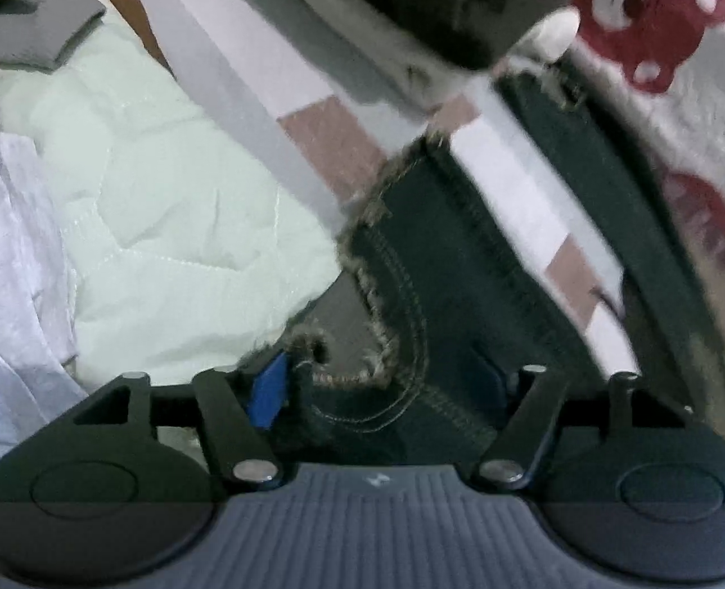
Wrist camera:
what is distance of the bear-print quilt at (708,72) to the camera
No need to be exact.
That's 14 in.

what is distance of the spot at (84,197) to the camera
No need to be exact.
That's 6 in.

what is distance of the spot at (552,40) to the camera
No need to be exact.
That's 16 in.

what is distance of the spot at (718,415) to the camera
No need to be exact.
That's 18 in.

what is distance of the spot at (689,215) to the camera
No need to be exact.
That's 20 in.

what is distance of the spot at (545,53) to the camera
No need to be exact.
That's 16 in.

